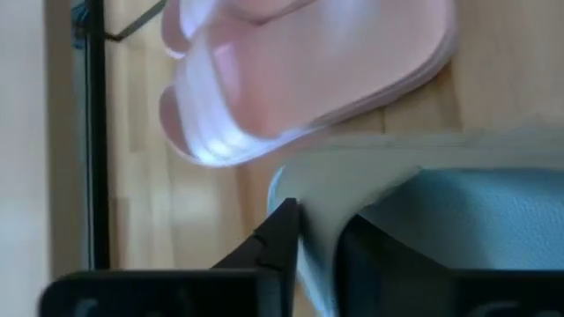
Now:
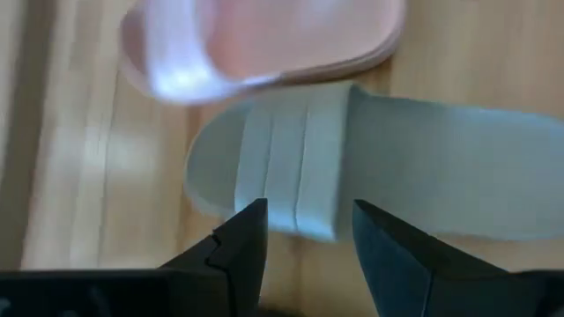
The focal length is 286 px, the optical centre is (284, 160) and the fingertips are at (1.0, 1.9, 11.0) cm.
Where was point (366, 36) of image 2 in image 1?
[411, 47]
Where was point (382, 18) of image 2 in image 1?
[427, 25]
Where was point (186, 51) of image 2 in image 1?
[217, 122]
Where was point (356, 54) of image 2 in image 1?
[401, 74]
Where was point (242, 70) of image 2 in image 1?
[274, 126]
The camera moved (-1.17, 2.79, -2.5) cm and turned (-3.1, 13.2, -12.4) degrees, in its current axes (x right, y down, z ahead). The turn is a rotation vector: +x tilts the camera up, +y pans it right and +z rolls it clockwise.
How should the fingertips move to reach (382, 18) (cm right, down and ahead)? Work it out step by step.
In image 1: (427, 25)
Lens distortion: small
Corrected for the turn = (427, 25) rotated by (3.1, -13.2, 12.4) degrees = (379, 44)
Parallax in y = 44 − 18 = 26 px
Pixels from centre = 44 − 160 = -116 px
Depth = (focal length × move down − pixels from centre × move ahead) ÷ parallax = (286 × 2.79 − (-116) × (-2.5)) ÷ 26 = (797.94 − 290) ÷ 26 = 507.94 ÷ 26 = 19.5 cm
Right of the camera = (x − centre x) × depth ÷ focal length = (382 − 284) × 19.5 ÷ 286 = 6.7 cm
Down from the camera = (y − centre y) × depth ÷ focal length = (18 − 160) × 19.5 ÷ 286 = -9.7 cm
Offset = (right, down, depth) − fingertips = (6.7, -9.7, 19.5) − (1.0, 1.9, 11.0) = (5.7, -11.6, 8.5) cm
Between the fingers? no
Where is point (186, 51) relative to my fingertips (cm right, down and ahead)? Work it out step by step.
In image 1: (217, 122)
Lens distortion: small
Corrected for the turn = (217, 122) rotated by (3.1, -13.2, 12.4) degrees = (154, 80)
Parallax in x = 154 − 186 = -32 px
Pixels from centre = 154 − 284 = -130 px
Depth = (focal length × move right − pixels from centre × move ahead) ÷ parallax = (286 × (-1.17) − (-130) × (-2.5)) ÷ (-32) = (-334.62 − 325) ÷ (-32) = -659.62 ÷ (-32) = 20.6 cm
Right of the camera = (x − centre x) × depth ÷ focal length = (186 − 284) × 20.6 ÷ 286 = -7.1 cm
Down from the camera = (y − centre y) × depth ÷ focal length = (51 − 160) × 20.6 ÷ 286 = -7.9 cm
Offset = (right, down, depth) − fingertips = (-7.1, -7.9, 20.6) − (1.0, 1.9, 11.0) = (-8.1, -9.8, 9.6) cm
Between the fingers? no
